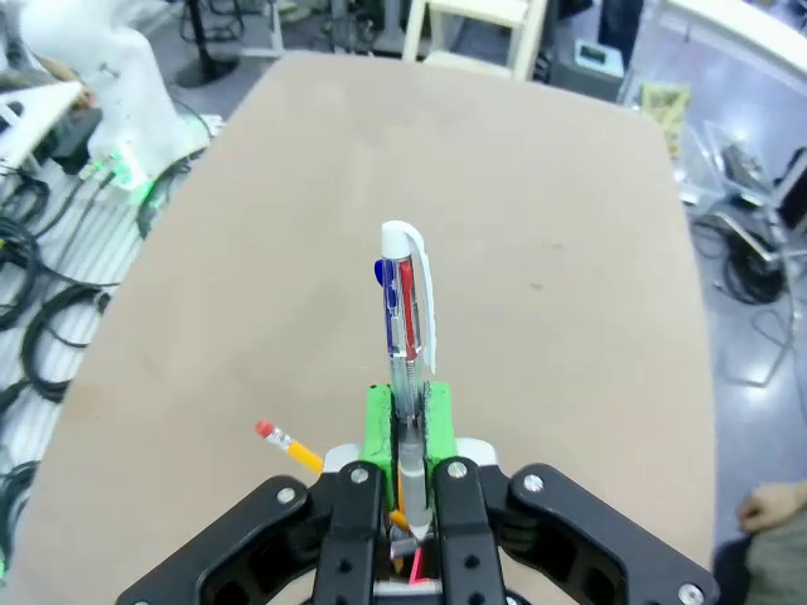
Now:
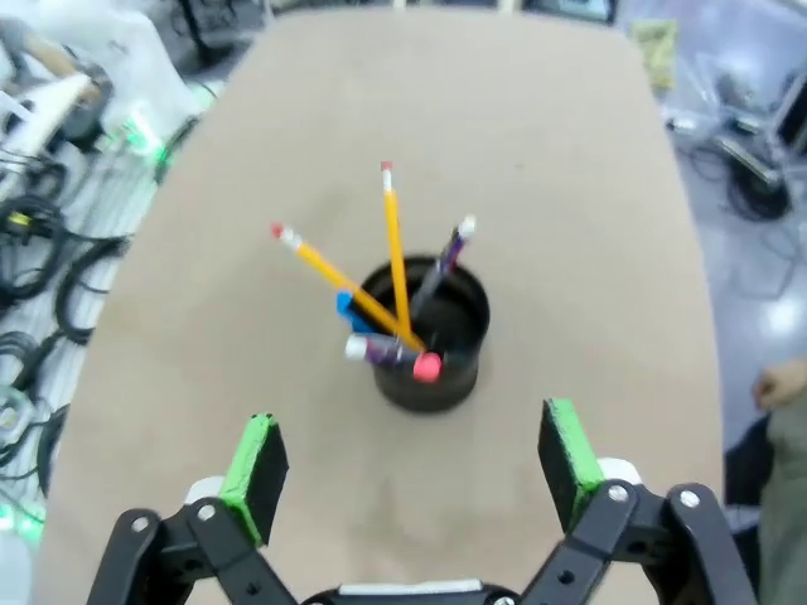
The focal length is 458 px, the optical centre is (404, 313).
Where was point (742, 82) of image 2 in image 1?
[748, 155]
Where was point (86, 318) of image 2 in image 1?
[54, 369]
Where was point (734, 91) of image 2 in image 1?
[740, 165]
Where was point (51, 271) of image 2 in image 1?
[22, 306]
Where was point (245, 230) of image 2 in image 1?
[227, 326]
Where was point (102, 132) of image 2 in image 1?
[88, 158]
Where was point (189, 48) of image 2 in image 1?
[194, 57]
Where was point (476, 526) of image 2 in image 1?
out of view
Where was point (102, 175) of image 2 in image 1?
[84, 205]
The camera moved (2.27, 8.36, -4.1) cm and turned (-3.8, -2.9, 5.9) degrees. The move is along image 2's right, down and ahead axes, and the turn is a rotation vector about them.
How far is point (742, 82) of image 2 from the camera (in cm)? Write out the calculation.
In image 1: (748, 155)
Lens distortion: too large to triangulate
Depth by eye: about 159.7 cm
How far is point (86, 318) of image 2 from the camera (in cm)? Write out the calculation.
In image 1: (54, 369)
Lens distortion: too large to triangulate
Depth by eye: about 56.7 cm
